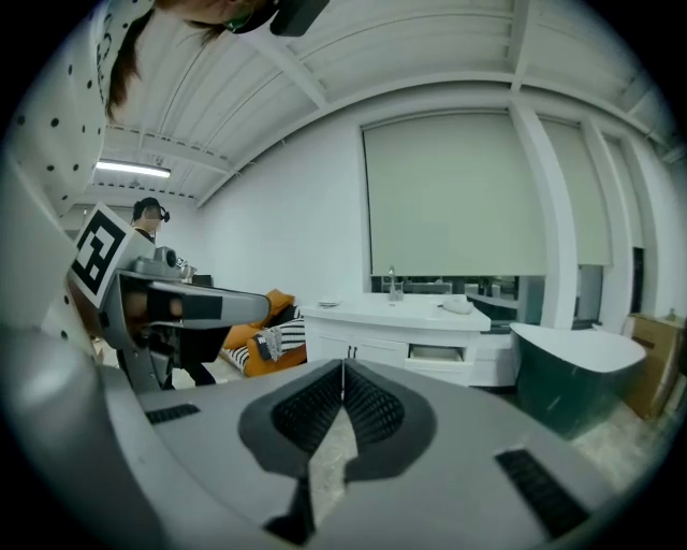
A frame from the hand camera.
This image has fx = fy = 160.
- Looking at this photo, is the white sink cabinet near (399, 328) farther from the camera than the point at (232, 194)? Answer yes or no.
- No.
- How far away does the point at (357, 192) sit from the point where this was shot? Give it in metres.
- About 1.128 m.
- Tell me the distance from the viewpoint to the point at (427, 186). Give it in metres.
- About 1.029 m.
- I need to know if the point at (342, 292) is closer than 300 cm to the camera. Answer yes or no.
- Yes.
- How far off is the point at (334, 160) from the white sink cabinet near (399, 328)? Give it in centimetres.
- About 137.3 cm.
